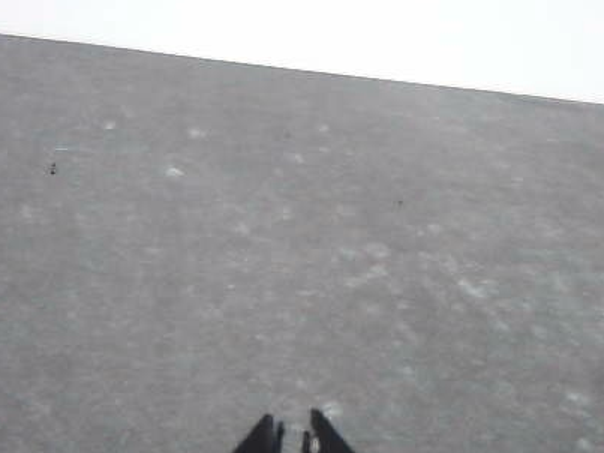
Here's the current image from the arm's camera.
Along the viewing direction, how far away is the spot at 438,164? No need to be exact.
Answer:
Somewhere near 22 in.
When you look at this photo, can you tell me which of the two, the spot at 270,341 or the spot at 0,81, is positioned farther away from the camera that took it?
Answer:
The farther one is the spot at 0,81.
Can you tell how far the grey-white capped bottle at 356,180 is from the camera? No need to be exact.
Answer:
I can't tell, because I don't see any grey-white capped bottle.
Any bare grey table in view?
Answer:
yes
